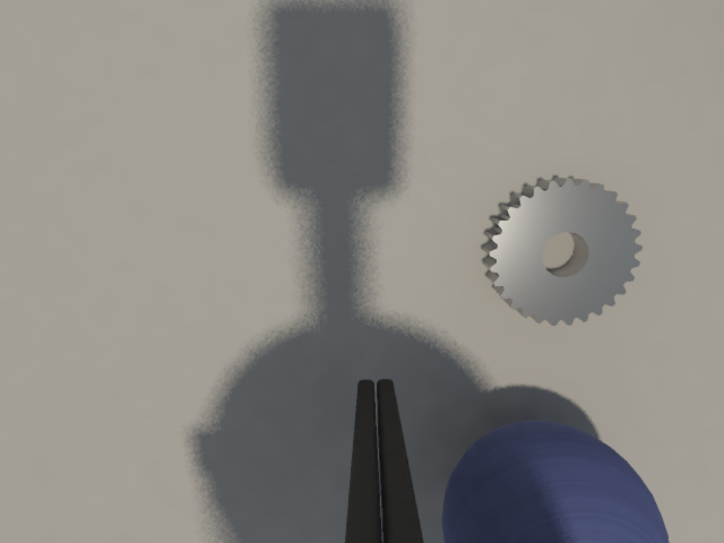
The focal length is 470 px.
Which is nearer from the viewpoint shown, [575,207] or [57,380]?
[575,207]

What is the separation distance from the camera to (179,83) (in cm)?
12.0

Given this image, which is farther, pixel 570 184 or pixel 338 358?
pixel 338 358

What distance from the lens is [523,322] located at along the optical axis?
13.1cm

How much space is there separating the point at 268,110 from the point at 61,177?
0.192 feet

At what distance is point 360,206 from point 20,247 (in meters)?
0.094

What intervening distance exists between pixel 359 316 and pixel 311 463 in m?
0.049

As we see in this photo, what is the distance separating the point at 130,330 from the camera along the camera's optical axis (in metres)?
0.135

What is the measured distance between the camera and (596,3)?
4.45 inches

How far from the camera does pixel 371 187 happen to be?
0.124m

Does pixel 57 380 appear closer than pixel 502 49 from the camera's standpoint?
No

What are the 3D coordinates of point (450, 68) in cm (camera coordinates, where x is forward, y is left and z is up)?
(11.7, -2.2, 5.0)

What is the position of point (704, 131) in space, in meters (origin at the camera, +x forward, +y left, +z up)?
(0.119, -0.086, 0.035)

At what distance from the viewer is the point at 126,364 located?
5.42 inches

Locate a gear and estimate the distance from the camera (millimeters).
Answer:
(589, 259), 118 millimeters

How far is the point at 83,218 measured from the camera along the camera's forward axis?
0.421 ft

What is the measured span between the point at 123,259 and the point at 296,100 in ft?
0.211

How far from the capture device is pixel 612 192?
0.376 feet

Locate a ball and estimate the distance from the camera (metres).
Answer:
(548, 491), 0.099 metres
